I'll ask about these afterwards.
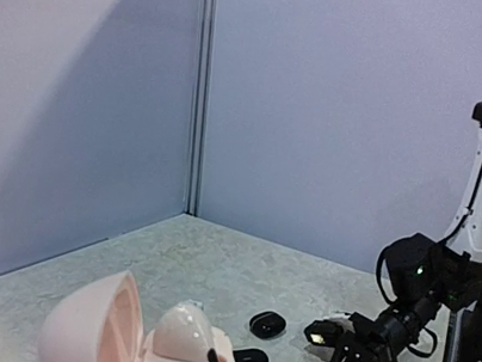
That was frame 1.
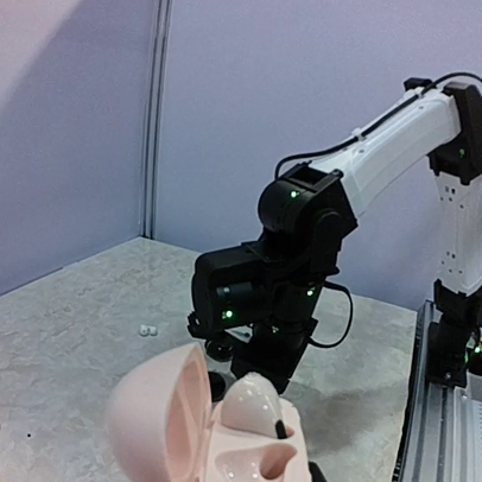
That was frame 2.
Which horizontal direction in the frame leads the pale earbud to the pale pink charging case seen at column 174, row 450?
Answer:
Left
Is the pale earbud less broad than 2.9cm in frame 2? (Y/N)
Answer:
Y
